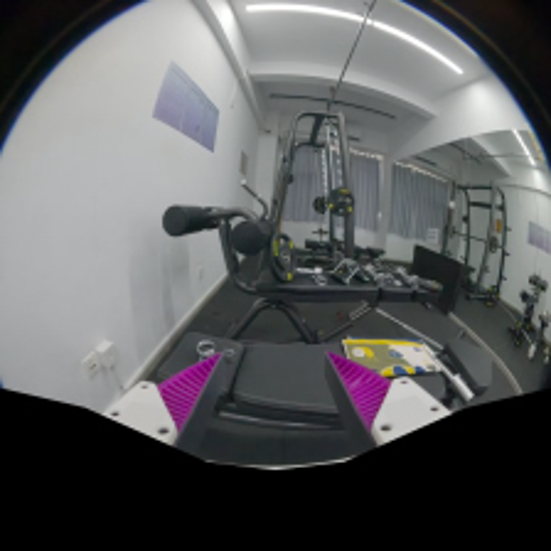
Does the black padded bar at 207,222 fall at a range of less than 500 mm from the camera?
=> no
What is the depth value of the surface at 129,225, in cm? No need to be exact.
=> That's 85 cm.
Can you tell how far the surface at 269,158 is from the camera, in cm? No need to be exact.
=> I'd say 385 cm.
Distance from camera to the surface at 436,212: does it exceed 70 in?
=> yes
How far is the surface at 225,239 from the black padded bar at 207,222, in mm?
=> Somewhere around 135 mm.
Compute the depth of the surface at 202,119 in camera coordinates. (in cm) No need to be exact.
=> Its depth is about 131 cm.
